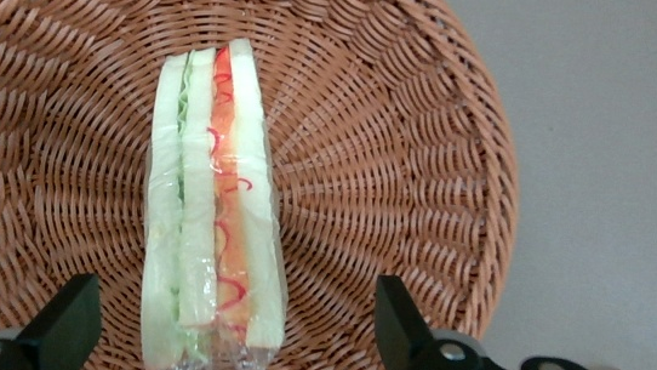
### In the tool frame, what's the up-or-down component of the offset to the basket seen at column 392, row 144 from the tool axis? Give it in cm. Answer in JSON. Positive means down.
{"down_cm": -2.7}

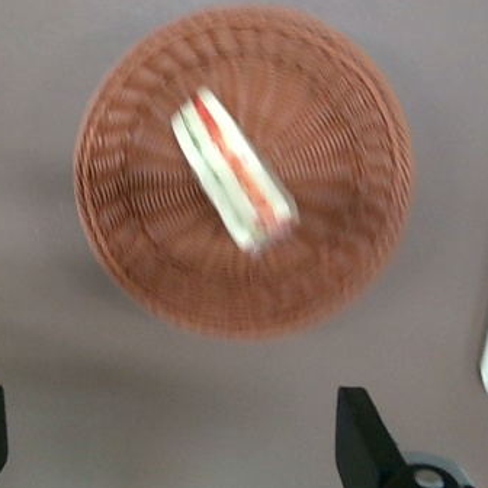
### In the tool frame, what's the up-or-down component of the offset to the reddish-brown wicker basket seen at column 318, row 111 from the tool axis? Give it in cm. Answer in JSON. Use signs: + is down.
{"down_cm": -8.6}

